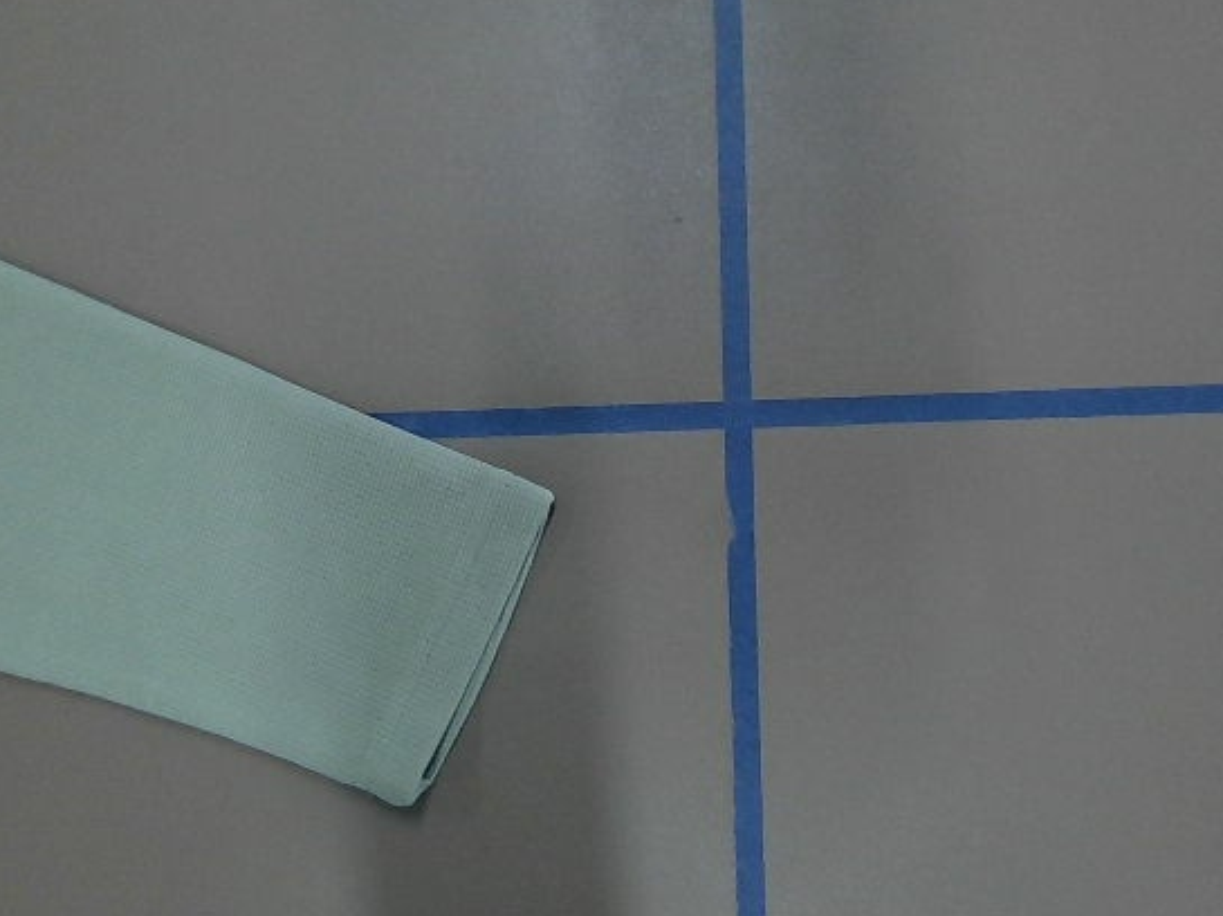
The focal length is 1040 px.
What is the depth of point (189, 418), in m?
0.380
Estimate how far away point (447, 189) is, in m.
0.381
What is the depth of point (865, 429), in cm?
37.0
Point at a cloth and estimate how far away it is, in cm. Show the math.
Pixel: (194, 542)
Edge pixels: (116, 702), (252, 370)
Apparent size = sqrt((252 - 116)**2 + (702 - 370)**2) = 359 px
Real size ~ 13.0 cm
Distance = focal length * real size / apparent size = 1040 * 13.0 / 359 = 37.7 cm
